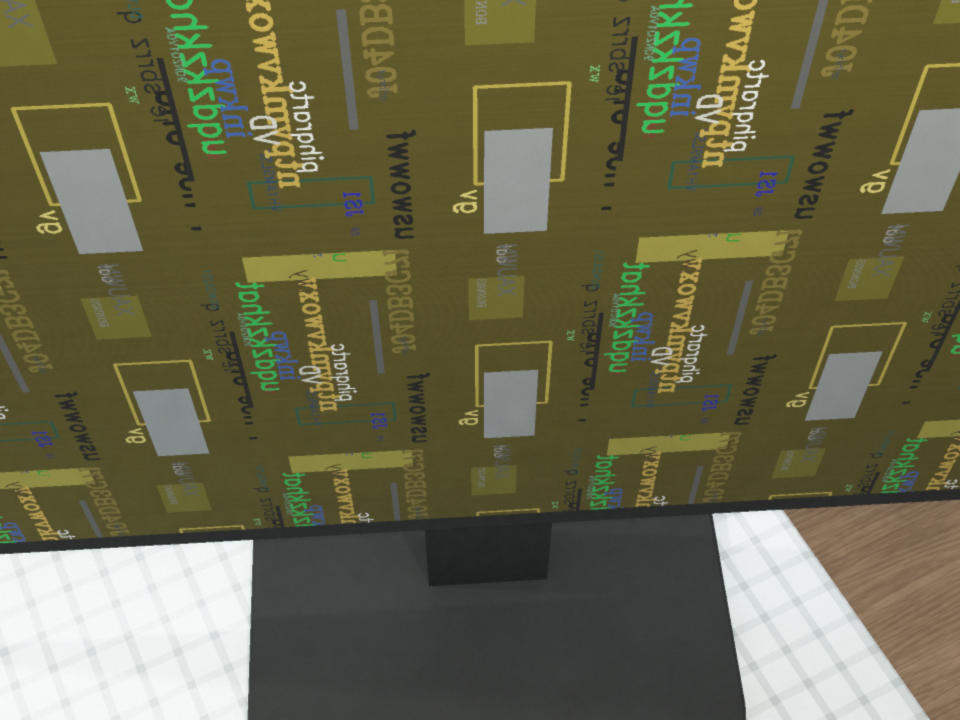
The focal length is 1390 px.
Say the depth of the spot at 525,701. It's about 0.615 m away.
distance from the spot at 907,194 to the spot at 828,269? About 0.039 m.
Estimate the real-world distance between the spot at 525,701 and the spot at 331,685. 0.087 m or so.
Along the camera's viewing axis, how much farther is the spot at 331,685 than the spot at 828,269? Roughly 0.176 m farther from the camera.
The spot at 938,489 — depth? Estimated at 0.574 m.
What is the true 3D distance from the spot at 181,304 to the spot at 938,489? Looks like 0.323 m.
